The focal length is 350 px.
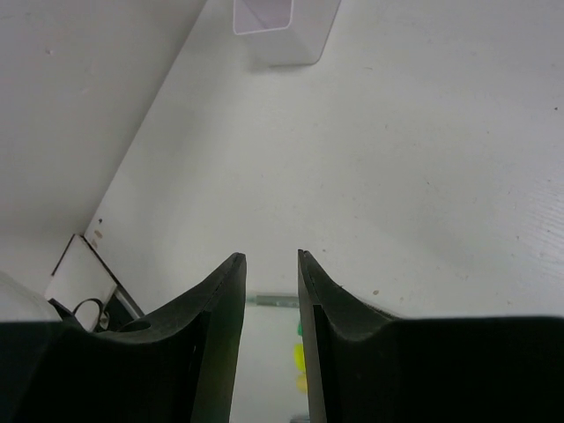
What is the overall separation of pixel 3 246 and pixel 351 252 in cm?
60.2

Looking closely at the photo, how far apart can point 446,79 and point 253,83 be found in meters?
0.266

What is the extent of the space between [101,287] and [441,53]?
0.587 metres

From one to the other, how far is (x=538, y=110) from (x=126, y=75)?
2.000 feet

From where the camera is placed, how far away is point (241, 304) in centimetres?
13.7

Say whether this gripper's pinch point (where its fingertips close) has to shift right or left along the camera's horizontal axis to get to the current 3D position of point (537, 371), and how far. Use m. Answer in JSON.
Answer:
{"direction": "right", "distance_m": 0.027}

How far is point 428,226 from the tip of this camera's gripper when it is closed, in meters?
0.219

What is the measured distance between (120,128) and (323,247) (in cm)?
48.0

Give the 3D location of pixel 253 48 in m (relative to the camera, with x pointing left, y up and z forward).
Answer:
(0.040, 0.217, 0.452)

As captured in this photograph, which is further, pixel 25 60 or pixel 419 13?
pixel 25 60

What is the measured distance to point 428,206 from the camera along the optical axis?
0.323m

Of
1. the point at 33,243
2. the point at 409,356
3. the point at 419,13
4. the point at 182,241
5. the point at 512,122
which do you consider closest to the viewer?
the point at 409,356

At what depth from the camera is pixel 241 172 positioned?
46.9 centimetres

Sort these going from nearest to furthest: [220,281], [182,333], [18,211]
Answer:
[182,333] → [220,281] → [18,211]

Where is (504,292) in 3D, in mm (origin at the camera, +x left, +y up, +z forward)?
(-175, -62, 273)

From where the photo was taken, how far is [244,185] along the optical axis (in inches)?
18.08

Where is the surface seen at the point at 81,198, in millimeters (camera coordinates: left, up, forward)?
(379, 29, 648)

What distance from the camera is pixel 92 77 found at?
0.577 m

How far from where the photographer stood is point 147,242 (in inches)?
21.29

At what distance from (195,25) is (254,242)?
1.482 ft

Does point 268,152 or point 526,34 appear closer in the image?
point 526,34

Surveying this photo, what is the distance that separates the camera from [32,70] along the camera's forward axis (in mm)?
520

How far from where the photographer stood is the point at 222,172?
489 mm

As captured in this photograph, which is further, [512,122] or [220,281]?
[512,122]

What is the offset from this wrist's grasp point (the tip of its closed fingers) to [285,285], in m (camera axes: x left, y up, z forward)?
(-0.008, -0.060, 0.235)

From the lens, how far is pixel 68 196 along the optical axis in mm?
631

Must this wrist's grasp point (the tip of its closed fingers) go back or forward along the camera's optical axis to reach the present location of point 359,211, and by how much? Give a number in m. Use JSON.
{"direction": "forward", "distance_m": 0.211}
